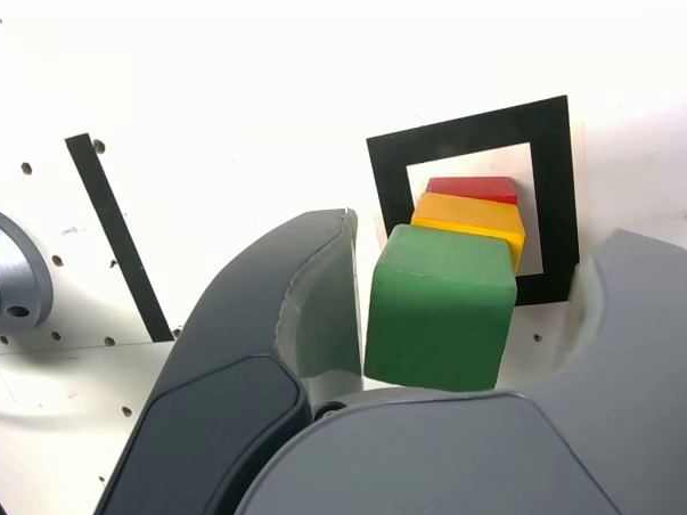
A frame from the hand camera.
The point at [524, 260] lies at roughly 23.7 cm from the camera.
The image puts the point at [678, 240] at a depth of 21.5 cm.
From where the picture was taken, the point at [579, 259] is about 22.9 cm away.
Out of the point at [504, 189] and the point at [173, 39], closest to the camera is the point at [504, 189].
